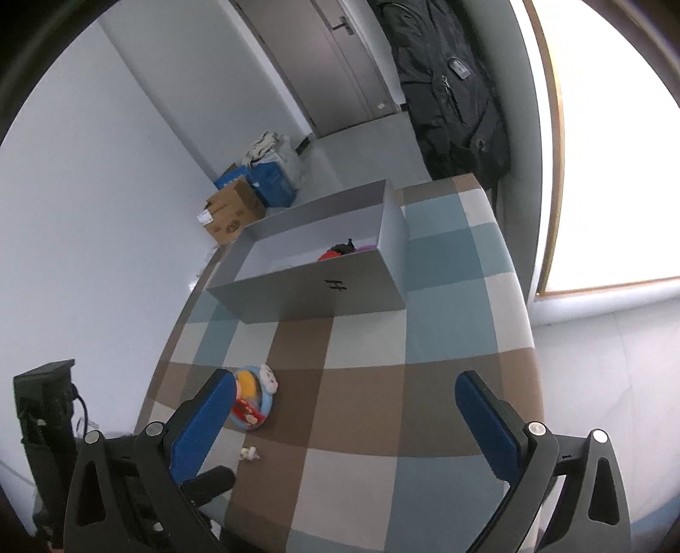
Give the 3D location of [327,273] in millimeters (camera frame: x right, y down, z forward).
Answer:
(-14, -15, 180)

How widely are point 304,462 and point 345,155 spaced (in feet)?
6.08

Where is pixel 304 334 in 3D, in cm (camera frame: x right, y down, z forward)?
(-3.8, 3.4, 22.6)

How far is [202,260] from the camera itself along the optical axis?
45.42 inches

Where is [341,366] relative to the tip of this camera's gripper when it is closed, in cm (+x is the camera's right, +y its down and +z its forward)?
(-0.6, 1.6, 6.2)

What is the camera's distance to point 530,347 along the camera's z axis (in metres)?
0.13

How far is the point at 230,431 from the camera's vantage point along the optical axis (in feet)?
0.62

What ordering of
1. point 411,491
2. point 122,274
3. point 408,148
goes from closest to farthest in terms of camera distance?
point 411,491 → point 122,274 → point 408,148

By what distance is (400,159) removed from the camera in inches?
51.09

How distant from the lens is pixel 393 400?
0.16 metres

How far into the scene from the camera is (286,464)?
15.5 centimetres

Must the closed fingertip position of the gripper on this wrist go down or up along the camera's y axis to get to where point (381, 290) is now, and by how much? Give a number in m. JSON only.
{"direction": "up", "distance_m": 0.040}

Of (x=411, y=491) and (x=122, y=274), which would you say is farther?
(x=122, y=274)

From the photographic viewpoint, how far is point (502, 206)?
1.717 ft

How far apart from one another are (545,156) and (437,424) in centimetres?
32.4

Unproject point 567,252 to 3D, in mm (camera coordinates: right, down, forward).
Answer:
(372, -72, 323)

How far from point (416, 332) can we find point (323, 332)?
0.08m

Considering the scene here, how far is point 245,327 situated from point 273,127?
212.0 centimetres

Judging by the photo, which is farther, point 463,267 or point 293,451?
point 463,267

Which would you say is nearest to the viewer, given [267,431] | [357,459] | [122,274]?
[357,459]

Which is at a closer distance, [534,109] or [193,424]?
[193,424]

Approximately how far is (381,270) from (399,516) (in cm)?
15.4

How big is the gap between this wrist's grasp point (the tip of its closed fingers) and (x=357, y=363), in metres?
0.06

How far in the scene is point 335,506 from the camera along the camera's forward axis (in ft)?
0.41

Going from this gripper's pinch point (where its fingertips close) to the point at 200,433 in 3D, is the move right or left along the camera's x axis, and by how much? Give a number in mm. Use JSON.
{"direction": "left", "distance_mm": 51}

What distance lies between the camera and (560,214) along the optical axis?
0.898ft

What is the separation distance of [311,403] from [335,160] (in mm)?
1804
